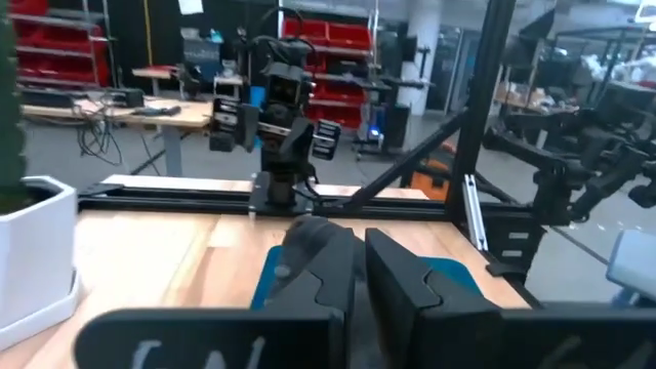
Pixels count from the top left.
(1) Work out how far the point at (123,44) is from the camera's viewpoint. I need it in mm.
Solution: 3957mm.
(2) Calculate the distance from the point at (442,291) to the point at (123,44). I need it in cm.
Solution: 495.4cm.
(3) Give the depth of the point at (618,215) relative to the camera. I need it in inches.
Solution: 119.9in.
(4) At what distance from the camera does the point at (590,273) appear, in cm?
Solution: 210.0cm.
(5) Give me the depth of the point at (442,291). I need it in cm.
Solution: 6.4cm.
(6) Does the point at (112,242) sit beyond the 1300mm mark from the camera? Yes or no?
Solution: No.
